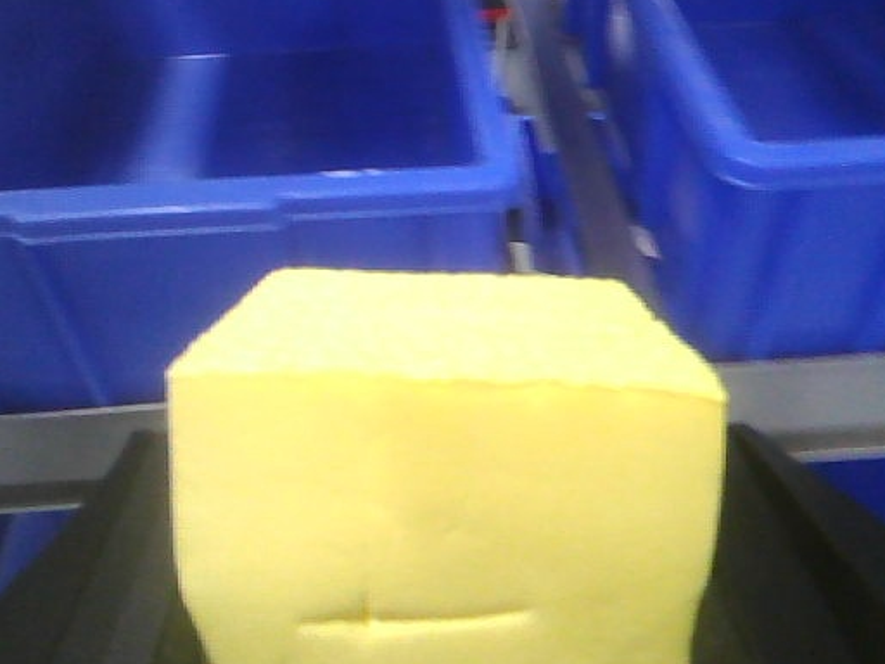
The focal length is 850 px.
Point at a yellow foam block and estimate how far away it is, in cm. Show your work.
Location: (445, 474)
Edges: (170, 482), (721, 482)
Apparent size = 721 - 170 = 551 px
Actual size ≈ 5.4 cm
Depth = focal length * actual size / apparent size = 850 * 5.4 / 551 = 8.3 cm
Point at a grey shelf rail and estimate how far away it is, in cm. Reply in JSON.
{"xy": [856, 395], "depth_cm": 52.7}
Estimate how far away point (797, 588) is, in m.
0.09
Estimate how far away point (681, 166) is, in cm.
47.7
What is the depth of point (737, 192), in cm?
42.3
